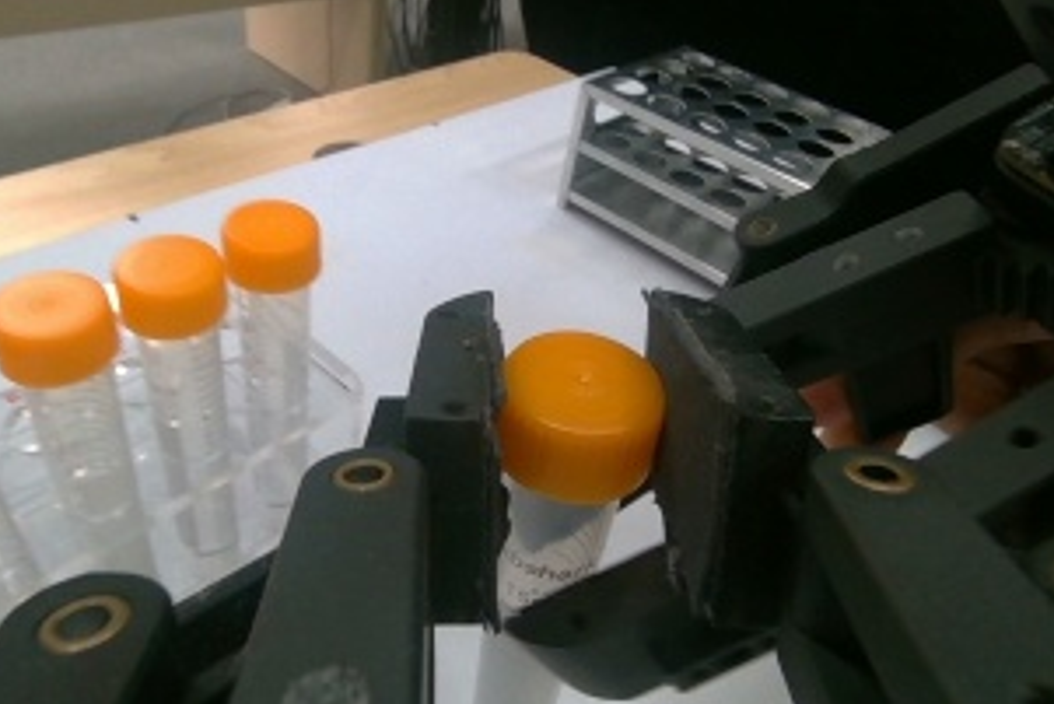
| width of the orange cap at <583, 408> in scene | 0.019 m. |
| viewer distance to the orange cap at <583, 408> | 0.096 m. |
